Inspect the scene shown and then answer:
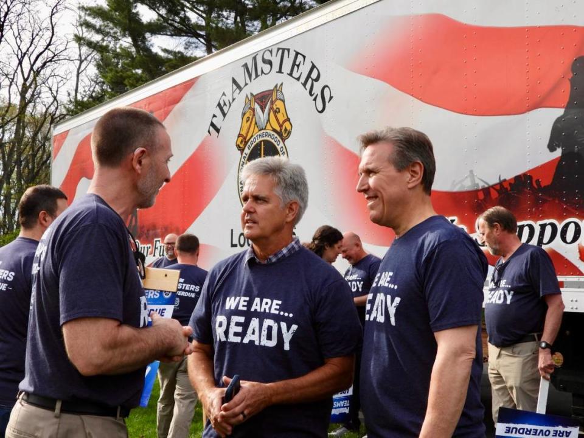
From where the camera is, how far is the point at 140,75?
24328 mm

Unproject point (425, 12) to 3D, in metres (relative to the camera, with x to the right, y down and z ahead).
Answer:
(0.96, -1.49, 4.58)

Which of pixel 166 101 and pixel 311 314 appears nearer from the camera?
pixel 311 314

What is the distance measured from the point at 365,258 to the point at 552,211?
199 centimetres

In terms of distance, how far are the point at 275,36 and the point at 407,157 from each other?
4.08m

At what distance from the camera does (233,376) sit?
7.70 ft

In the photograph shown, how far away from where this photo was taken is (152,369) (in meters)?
2.97

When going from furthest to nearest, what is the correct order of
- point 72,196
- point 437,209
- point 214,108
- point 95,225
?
1. point 72,196
2. point 214,108
3. point 437,209
4. point 95,225

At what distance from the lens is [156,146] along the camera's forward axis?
2.28m

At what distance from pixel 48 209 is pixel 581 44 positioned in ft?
10.5

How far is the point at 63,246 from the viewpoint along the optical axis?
2.02 meters

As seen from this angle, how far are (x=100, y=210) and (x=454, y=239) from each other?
45.2 inches

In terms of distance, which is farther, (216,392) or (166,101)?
(166,101)

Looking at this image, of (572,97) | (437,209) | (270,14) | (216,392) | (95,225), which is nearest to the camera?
(95,225)

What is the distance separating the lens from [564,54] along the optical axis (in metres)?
3.71

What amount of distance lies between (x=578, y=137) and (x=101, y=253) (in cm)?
279

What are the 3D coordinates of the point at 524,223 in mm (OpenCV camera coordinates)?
(1446, 28, 3955)

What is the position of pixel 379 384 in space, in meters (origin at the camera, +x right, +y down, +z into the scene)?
(0.30, 0.56, 2.14)

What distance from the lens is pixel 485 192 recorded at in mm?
4121

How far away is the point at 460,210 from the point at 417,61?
3.82 ft

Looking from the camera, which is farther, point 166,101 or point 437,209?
point 166,101

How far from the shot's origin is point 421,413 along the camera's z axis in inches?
81.6

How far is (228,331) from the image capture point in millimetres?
2510
